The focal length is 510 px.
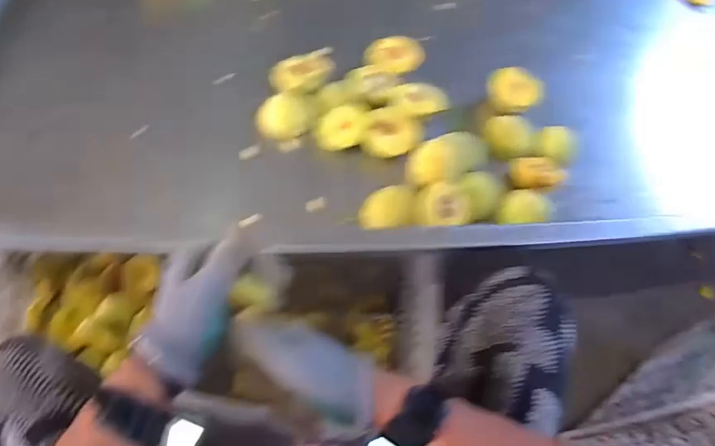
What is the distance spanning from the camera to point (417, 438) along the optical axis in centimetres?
36.3

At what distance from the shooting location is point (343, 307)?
923mm

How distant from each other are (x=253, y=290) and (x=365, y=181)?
0.864 ft

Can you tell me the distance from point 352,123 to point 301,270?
0.413 meters

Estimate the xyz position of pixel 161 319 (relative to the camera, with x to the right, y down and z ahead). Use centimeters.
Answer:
(-15.5, 7.8, 37.8)

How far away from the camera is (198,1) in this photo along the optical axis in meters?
0.793

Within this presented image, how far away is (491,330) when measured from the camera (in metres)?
0.466

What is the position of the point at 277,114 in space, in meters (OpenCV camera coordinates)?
(-0.106, -0.140, 0.648)

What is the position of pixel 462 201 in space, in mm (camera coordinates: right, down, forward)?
(121, -24, 577)

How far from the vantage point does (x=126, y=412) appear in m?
0.336

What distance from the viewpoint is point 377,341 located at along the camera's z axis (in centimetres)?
91.1

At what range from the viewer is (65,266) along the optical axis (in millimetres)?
767

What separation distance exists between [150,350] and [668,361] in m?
0.794

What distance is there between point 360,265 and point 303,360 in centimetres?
53.9

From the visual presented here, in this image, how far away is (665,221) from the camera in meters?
0.640

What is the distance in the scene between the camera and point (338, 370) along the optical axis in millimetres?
383
